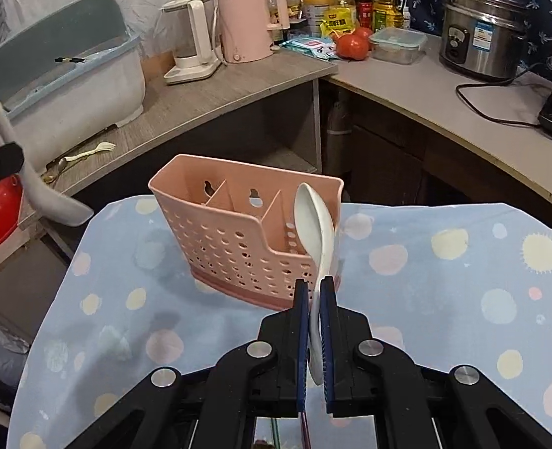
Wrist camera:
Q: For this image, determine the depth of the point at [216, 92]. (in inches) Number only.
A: 25.6
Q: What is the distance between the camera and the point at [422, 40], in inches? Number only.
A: 27.3
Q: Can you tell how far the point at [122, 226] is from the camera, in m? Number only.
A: 0.462
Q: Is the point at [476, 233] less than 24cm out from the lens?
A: Nope
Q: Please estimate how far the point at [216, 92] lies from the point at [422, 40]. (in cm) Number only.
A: 59.4
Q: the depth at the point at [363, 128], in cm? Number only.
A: 87.3
